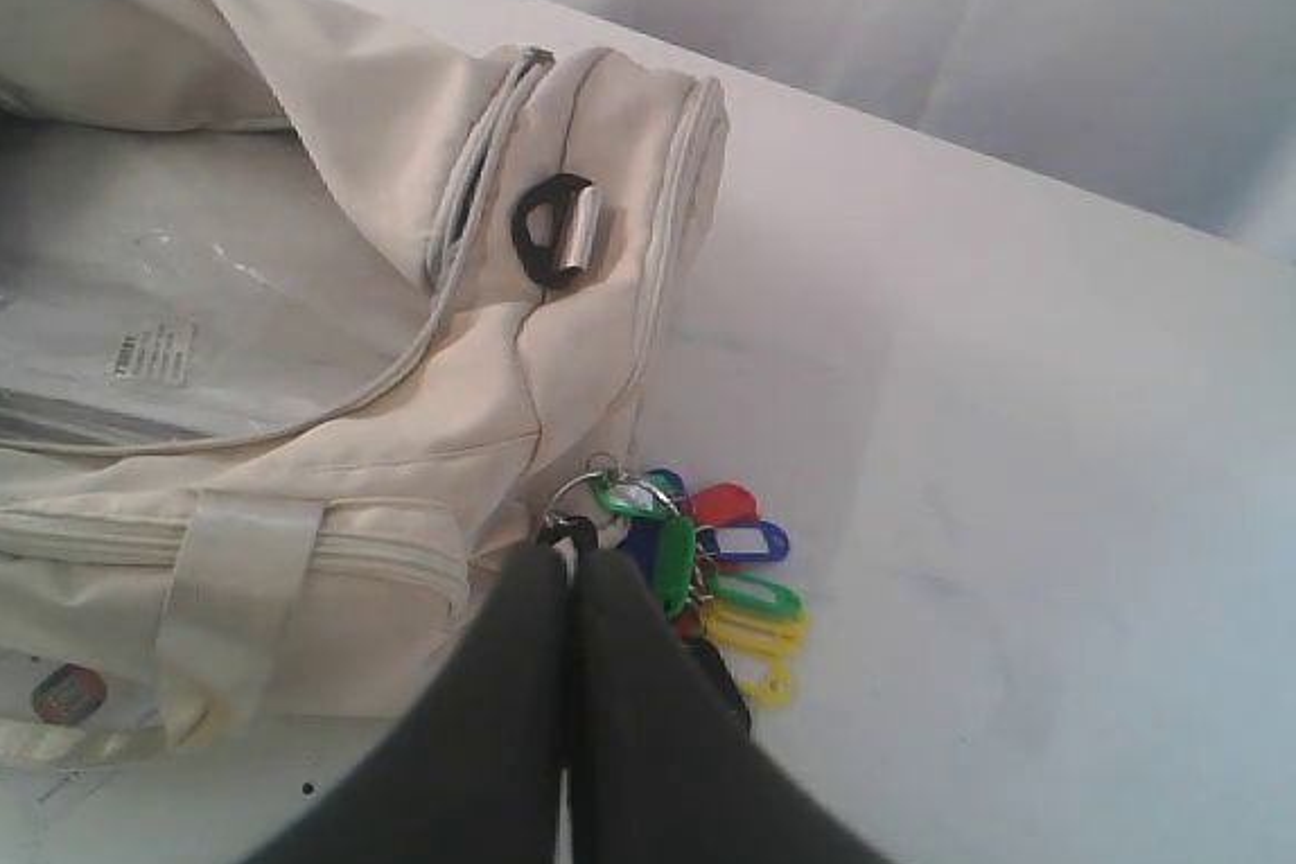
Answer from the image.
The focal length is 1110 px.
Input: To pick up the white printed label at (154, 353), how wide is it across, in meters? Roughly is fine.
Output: around 0.03 meters
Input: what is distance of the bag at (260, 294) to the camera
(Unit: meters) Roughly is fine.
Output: around 0.50 meters
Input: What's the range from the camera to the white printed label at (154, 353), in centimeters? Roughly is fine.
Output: around 47 centimeters
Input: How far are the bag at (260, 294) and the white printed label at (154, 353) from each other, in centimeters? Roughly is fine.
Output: around 6 centimeters
